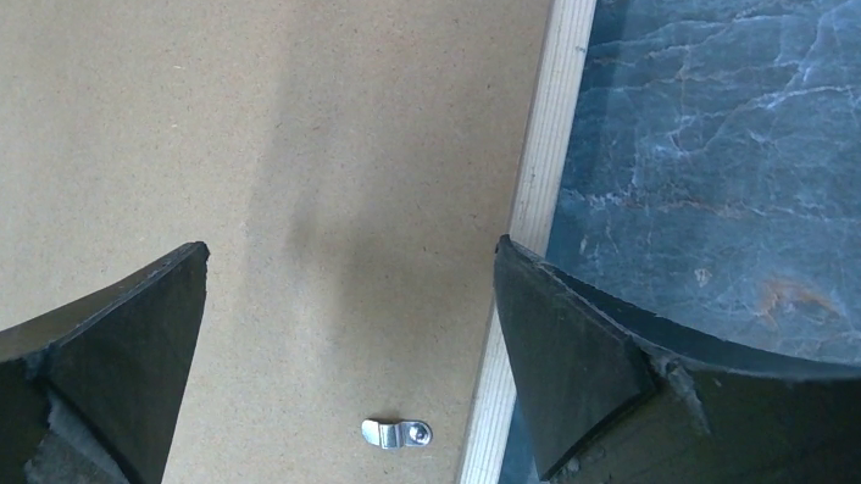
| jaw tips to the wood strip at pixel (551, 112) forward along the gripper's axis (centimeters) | 3 |
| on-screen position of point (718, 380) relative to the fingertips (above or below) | below |
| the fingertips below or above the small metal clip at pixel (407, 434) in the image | above |
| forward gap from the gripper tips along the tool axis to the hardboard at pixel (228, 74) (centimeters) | 7 |
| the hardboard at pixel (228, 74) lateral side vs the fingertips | left |
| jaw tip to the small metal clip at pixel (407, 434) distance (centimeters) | 7 |
